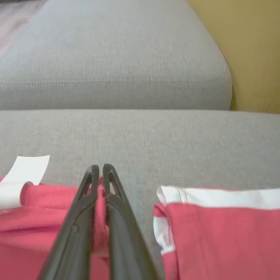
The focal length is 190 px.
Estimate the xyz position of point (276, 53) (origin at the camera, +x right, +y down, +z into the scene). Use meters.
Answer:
(0.232, -0.148, 0.386)

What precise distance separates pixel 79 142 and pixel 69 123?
0.145 ft

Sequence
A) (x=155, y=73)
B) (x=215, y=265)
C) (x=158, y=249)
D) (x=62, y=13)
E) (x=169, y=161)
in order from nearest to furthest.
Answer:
1. (x=215, y=265)
2. (x=158, y=249)
3. (x=169, y=161)
4. (x=155, y=73)
5. (x=62, y=13)

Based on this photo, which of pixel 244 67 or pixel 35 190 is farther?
pixel 244 67

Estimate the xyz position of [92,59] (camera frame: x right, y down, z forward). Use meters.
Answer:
(-0.100, -0.170, 0.407)

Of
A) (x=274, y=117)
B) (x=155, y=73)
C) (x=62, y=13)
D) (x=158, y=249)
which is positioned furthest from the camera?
(x=62, y=13)

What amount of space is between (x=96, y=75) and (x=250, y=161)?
0.303 m

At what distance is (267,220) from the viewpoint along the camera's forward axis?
0.145 m

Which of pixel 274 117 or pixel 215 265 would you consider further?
pixel 274 117

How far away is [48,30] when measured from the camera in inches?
18.76

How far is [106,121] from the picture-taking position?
0.868 feet

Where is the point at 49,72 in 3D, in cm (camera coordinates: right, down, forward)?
(-18.6, -14.2, 38.4)

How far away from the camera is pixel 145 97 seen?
0.407 meters

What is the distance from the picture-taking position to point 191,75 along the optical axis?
0.419 m

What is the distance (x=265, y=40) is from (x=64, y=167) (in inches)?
16.66

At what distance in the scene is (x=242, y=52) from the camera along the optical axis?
0.462 meters

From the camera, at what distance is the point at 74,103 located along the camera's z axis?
1.285 feet

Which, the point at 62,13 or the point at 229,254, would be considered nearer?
the point at 229,254

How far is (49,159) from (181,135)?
0.162 meters

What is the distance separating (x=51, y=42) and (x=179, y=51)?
0.290 metres

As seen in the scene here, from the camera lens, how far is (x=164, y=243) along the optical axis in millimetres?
125

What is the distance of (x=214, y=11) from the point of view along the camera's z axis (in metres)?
0.594

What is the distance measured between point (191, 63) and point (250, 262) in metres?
0.387
